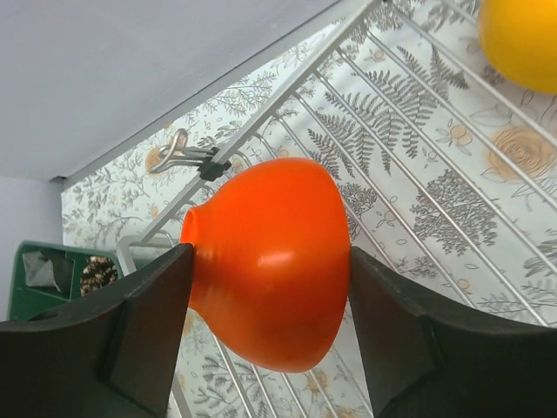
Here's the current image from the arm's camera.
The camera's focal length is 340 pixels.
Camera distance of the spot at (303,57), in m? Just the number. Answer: 0.341
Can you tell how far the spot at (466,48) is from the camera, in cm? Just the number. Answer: 26.0
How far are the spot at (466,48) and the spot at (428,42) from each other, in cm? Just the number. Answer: 3.0
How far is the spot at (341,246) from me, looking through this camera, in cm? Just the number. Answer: 13.6
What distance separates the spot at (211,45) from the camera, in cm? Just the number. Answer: 37.1
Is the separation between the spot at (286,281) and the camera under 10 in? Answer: Yes.
